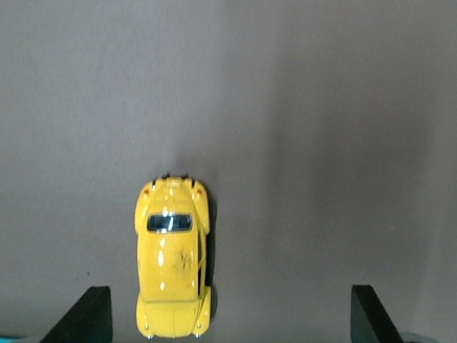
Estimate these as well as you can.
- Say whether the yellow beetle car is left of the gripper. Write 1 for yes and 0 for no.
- 1
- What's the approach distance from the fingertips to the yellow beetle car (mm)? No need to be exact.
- ~68 mm.
